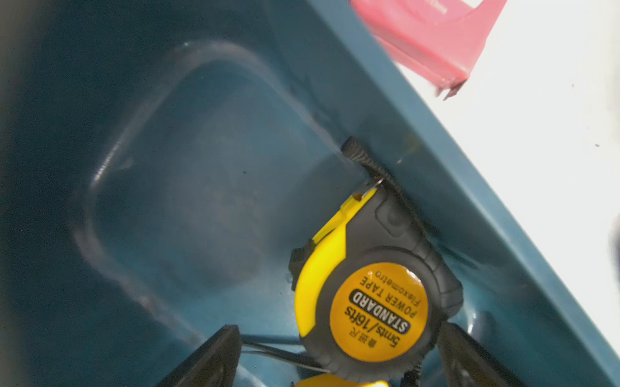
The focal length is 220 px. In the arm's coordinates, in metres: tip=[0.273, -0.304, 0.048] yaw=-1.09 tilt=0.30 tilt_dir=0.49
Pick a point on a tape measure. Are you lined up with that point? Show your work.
Tape measure: at (377, 289)
Going straight down, the gripper lands at: (323, 326)
Offset right in the picture ≈ 0.021 m
Offset up in the picture ≈ 0.022 m
Picture right, in the arm's axes = (cos(yaw), sin(yaw)) = (cos(-1.09), sin(-1.09)) = (0.462, -0.887)
Picture up, in the arm's axes = (-sin(yaw), cos(yaw)) = (0.887, 0.462)
Move = offset right × picture right + offset up × picture up = 0.021 × (0.462, -0.887) + 0.022 × (0.887, 0.462) = (0.029, -0.008) m
Target = tip + move = (0.273, -0.304) + (0.029, -0.008) = (0.302, -0.312) m
Length of the move = √(0.029² + (-0.008)²) = 0.030 m
Lined up (within 0.02 m)? 0.030 ≥ 0.02, so no
